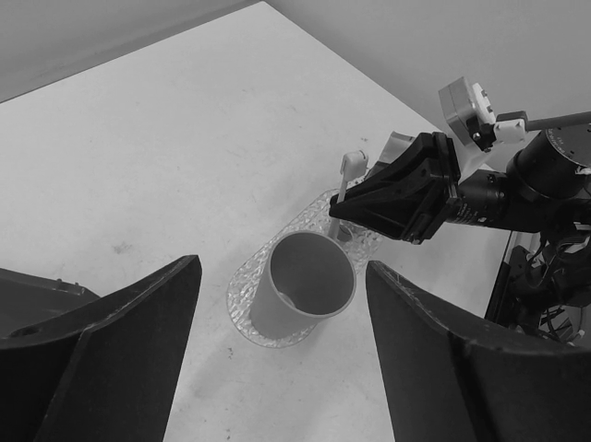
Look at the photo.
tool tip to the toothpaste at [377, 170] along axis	22.0 centimetres
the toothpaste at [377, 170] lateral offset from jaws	9.4 centimetres right
